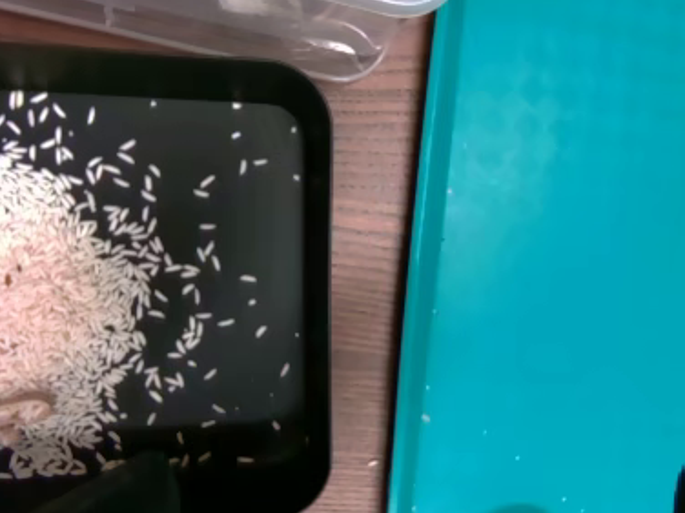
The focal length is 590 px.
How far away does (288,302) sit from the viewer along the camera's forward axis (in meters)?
0.277

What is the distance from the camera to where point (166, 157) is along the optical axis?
26.9 centimetres

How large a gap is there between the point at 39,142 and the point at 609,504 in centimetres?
32.5

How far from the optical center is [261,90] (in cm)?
25.8

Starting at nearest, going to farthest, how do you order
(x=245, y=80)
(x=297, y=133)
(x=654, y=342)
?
(x=245, y=80), (x=297, y=133), (x=654, y=342)

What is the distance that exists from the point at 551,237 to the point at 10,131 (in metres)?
0.243

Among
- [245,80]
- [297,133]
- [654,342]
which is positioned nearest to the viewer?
[245,80]

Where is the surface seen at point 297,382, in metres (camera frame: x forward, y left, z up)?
(0.280, 0.020, -0.059)

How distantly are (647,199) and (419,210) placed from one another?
123 mm

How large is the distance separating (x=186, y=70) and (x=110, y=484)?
7.57 inches

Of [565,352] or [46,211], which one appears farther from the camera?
[565,352]

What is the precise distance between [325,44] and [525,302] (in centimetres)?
15.4

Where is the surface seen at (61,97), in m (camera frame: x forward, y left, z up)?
(0.264, 0.115, 0.066)

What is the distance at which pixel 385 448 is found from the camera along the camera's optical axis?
289mm

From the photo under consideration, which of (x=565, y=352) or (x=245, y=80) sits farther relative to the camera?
(x=565, y=352)

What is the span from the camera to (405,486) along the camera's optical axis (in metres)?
0.283

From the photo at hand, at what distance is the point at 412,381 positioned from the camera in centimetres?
28.1

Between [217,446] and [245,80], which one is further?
[217,446]

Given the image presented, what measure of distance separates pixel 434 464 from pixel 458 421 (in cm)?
2.5

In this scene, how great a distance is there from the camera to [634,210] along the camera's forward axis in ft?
0.949

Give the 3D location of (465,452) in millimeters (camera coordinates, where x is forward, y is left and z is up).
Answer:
(290, -62, -99)

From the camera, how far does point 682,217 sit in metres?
0.292

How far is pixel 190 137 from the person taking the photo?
269 mm
